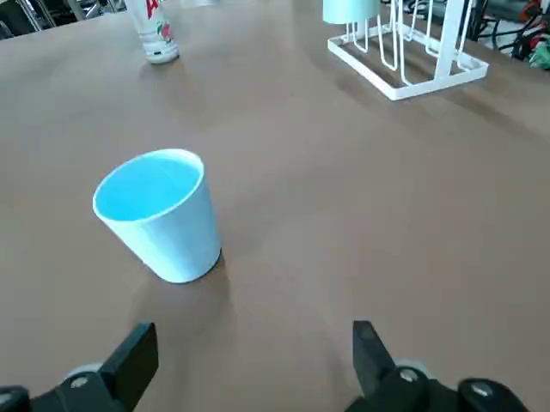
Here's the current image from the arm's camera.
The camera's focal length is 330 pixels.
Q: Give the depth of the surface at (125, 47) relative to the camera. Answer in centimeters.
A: About 76.1 cm
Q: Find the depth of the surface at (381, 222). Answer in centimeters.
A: About 27.9 cm
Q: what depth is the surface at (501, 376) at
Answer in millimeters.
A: About 187 mm
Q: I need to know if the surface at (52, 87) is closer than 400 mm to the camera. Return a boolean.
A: False
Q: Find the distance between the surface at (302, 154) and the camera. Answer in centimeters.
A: About 36.3 cm
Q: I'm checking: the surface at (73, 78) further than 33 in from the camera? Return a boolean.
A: False
